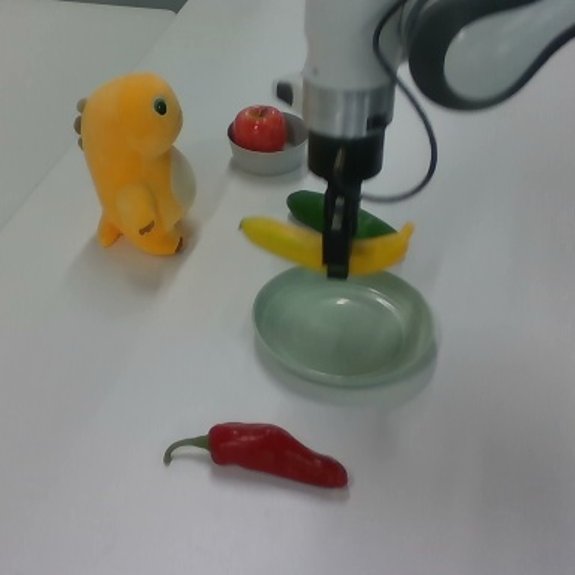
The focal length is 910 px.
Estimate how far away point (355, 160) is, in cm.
87.9
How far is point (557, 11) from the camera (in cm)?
71.5
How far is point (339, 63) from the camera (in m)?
0.828
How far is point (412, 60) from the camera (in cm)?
75.7
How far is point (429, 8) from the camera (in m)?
0.753
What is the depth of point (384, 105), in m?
0.851
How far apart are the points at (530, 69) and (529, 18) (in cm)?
4.5
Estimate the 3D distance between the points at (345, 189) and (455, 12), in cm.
22.5
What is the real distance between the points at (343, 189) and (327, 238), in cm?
5.2
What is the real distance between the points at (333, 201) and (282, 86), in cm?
12.8
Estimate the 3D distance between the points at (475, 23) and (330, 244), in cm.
29.0
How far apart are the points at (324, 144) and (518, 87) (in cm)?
19.3
